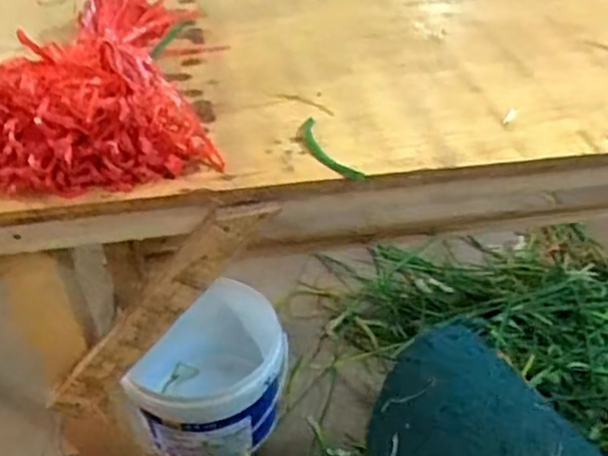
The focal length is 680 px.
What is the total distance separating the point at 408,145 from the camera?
572 millimetres

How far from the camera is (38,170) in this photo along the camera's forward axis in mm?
482

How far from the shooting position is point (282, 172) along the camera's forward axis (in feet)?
1.754

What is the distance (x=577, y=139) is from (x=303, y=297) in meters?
0.818

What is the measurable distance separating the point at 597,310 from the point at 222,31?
854 mm

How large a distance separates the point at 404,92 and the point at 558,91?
0.496 feet

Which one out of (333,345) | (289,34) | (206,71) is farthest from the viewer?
(333,345)

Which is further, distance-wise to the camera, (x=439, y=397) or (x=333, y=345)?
(x=333, y=345)

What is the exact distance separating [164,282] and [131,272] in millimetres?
492

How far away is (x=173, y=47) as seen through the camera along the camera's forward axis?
729 millimetres

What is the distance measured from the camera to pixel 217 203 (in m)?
0.529

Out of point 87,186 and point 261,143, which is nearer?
point 87,186

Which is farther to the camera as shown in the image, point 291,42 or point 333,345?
point 333,345

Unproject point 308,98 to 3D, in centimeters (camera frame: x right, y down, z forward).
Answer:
(0.4, -12.0, 63.5)

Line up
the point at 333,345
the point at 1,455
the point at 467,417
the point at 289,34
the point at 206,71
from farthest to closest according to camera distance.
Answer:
the point at 333,345
the point at 1,455
the point at 289,34
the point at 206,71
the point at 467,417

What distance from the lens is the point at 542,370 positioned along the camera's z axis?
1.061m

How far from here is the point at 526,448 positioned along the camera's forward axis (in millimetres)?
482

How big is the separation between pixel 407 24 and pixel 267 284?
2.219 feet

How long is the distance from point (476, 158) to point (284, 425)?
2.358 ft

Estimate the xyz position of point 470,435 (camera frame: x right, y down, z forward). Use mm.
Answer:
(120, 149, 486)

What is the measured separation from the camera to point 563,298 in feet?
4.058

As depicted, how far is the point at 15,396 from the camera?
3.703 ft

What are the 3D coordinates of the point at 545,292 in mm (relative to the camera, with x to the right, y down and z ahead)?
(446, 119, 1245)
